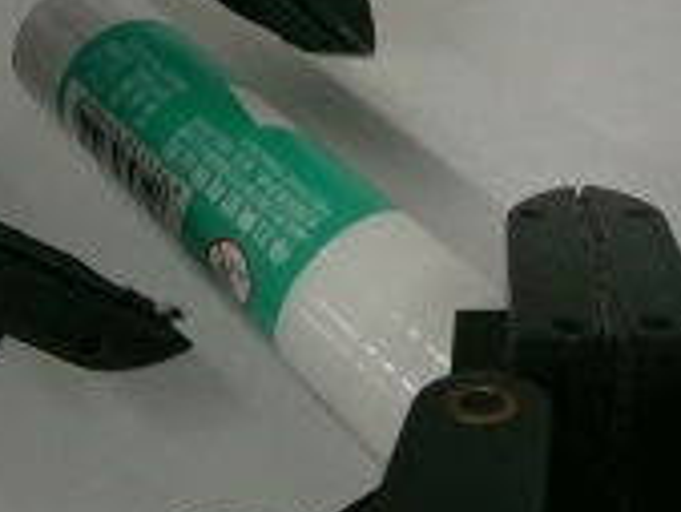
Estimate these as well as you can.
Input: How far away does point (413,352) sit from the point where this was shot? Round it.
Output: 9 cm.
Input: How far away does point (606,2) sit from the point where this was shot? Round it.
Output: 14 cm.
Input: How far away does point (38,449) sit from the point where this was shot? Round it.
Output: 15 cm.
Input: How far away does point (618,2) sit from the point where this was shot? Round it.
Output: 13 cm.
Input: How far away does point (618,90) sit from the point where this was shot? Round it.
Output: 13 cm.
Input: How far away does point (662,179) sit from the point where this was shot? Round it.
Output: 12 cm.
